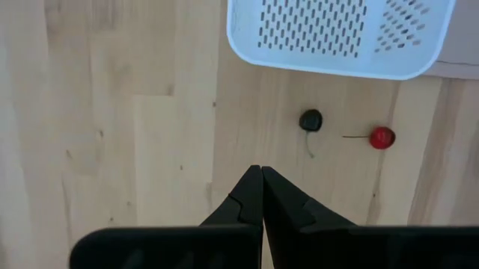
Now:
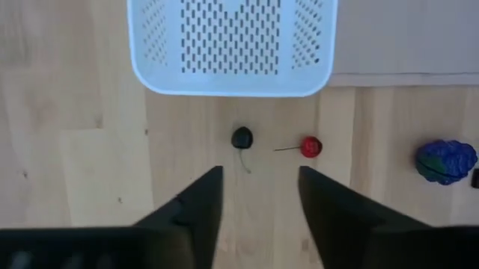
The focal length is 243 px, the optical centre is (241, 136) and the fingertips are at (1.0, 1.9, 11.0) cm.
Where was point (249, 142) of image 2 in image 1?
[319, 125]
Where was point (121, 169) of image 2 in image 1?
[186, 139]
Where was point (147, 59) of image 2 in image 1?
[236, 28]
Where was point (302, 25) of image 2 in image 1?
[400, 3]
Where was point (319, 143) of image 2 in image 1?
[392, 135]
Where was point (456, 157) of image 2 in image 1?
out of view
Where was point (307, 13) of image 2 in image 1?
out of view
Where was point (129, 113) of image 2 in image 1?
[200, 84]
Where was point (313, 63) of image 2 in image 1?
[410, 46]
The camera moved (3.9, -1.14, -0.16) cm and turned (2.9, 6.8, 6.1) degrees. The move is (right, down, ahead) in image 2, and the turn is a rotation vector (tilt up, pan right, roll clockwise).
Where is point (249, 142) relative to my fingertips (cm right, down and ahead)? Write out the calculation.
Match in image 1: (319, 125)
Lens distortion: small
With the camera's turn undone = (319, 125) rotated by (-2.9, -6.8, -6.1) degrees = (287, 131)
Parallax in x = 287 - 249 = 38 px
Pixels from centre = 287 - 241 = 46 px
Depth = (focal length * move right - pixels from centre * move ahead) / parallax = (243 * 3.9 - 46 * (-0.16)) / 38 = (947.7 - (-7.36)) / 38 = 955.06 / 38 = 25.1 cm
Right of the camera = (x - centre x) * depth / focal length = (249 - 241) * 25.1 / 243 = 0.8 cm
Down from the camera = (y - centre y) * depth / focal length = (142 - 136) * 25.1 / 243 = 0.6 cm
From the fingertips = (right, down, depth) - fingertips = (0.8, 0.6, 25.1) - (1.0, 1.9, 11.0) = (-0.2, -1.3, 14.1) cm
If I closed now, would that point be between the fingertips? no
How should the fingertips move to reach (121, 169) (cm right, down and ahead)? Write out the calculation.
Match in image 1: (186, 139)
Lens distortion: small
With the camera's turn undone = (186, 139) rotated by (-2.9, -6.8, -6.1) degrees = (156, 159)
Parallax in x = 156 - 121 = 35 px
Pixels from centre = 156 - 241 = -85 px
Depth = (focal length * move right - pixels from centre * move ahead) / parallax = (243 * 3.9 - (-85) * (-0.16)) / 35 = (947.7 - 13.6) / 35 = 934.1 / 35 = 26.7 cm
Right of the camera = (x - centre x) * depth / focal length = (121 - 241) * 26.7 / 243 = -13.2 cm
Down from the camera = (y - centre y) * depth / focal length = (169 - 136) * 26.7 / 243 = 3.6 cm
From the fingertips = (right, down, depth) - fingertips = (-13.2, 3.6, 26.7) - (1.0, 1.9, 11.0) = (-14.2, 1.7, 15.7) cm
If I closed now, would that point be between the fingertips? no
